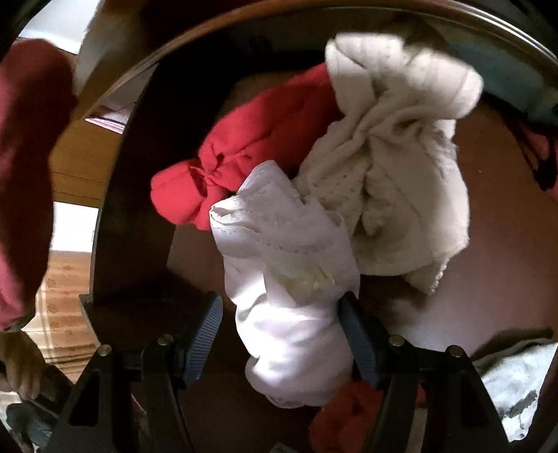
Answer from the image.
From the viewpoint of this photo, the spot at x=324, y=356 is 8.9 centimeters away.
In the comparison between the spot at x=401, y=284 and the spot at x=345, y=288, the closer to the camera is the spot at x=345, y=288.
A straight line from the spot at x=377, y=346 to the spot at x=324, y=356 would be 3.0 centimeters long.
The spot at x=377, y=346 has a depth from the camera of 6.9 centimeters.
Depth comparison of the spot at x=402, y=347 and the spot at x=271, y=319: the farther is the spot at x=271, y=319.
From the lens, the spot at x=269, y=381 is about 9.0 centimeters away.
